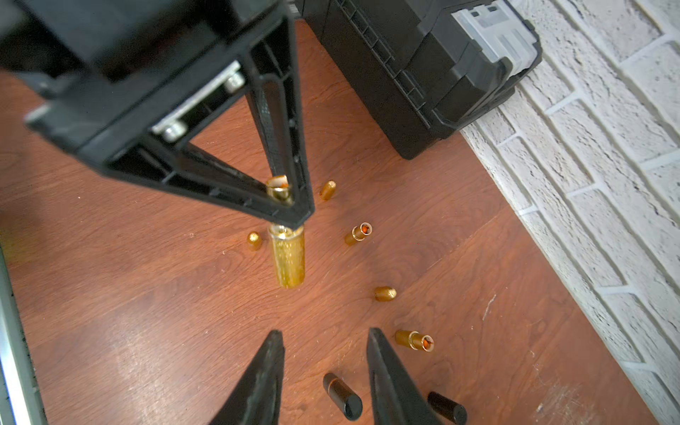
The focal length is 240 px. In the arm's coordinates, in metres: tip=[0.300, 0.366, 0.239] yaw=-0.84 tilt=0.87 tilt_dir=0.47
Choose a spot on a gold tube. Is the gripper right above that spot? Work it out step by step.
Gold tube: at (409, 338)
Spot straight below the gripper: (278, 320)
Gap right in the picture ~ 0.164 m
Gap up in the picture ~ -0.019 m
Picture right, in the arm's axes = (cos(yaw), sin(yaw)) = (cos(-0.84), sin(-0.84)) = (0.667, -0.745)
Picture up, in the arm's axes = (-sin(yaw), cos(yaw)) = (0.745, 0.667)
Move = gap right * picture right + gap up * picture up = 0.164 * (0.667, -0.745) + (-0.019) * (0.745, 0.667) = (0.095, -0.135) m
New position = tip + move = (0.300, 0.366) + (0.095, -0.135) = (0.395, 0.231) m
Length of the move = sqrt(0.095**2 + (-0.135)**2) = 0.165 m
Lined up (within 0.02 m)? 0.165 >= 0.02, so no
